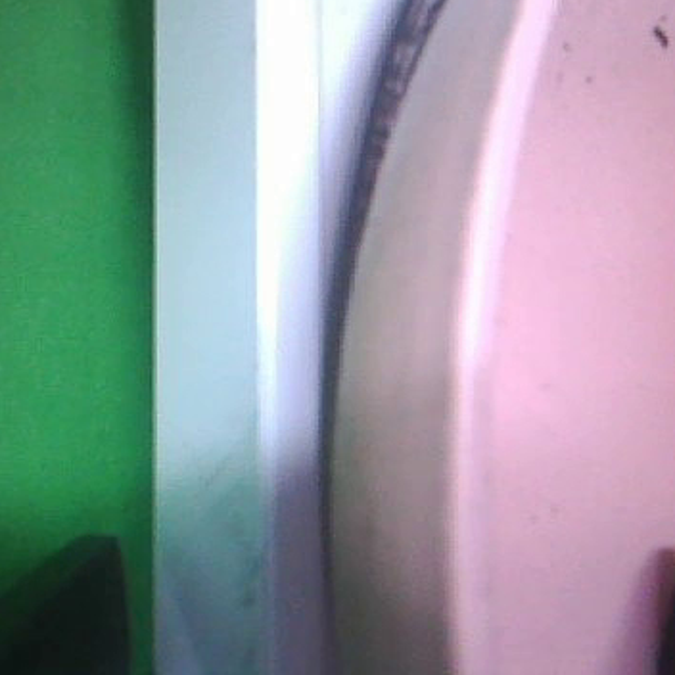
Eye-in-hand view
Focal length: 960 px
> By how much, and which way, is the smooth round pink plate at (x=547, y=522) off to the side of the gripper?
0.7 in to the right
